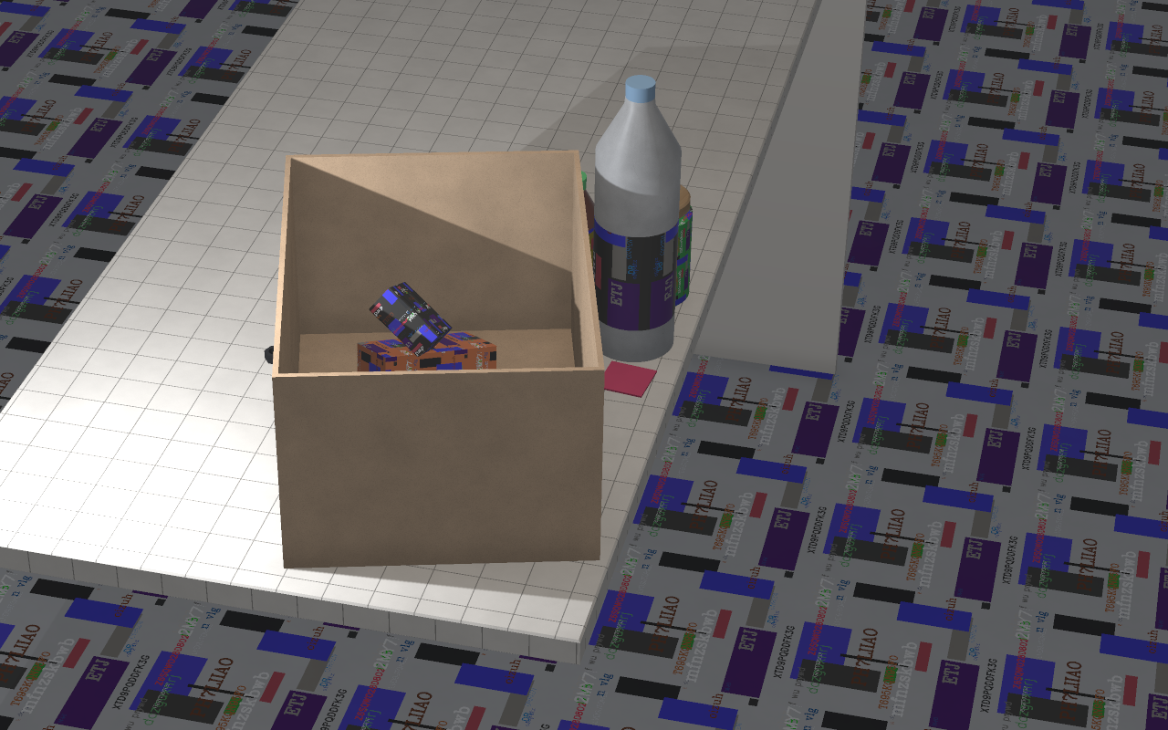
Input: What's the depth of the surface at (291, 480) in this frame? Measure in centimeters. Round it. Write numbers in words.
Output: Two hundred forty-seven centimetres
Input: What's the depth of the box at (410, 318) in this frame? Measure in centimeters. Round it. Write numbers in words.
Output: Two hundred fifty-eight centimetres
Input: What's the depth of the bottle at (636, 228) in this frame? Measure in centimeters. Round it. Write numbers in words.
Output: Two hundred seventy-two centimetres
Input: What's the depth of the surface at (951, 469) in this frame? Measure in centimeters. Round it. Write numbers in words.
Output: Four hundred twenty-four centimetres
Input: What's the depth of the surface at (443, 484) in this frame? Measure in centimeters. Round it. Write numbers in words.
Output: Two hundred forty-eight centimetres
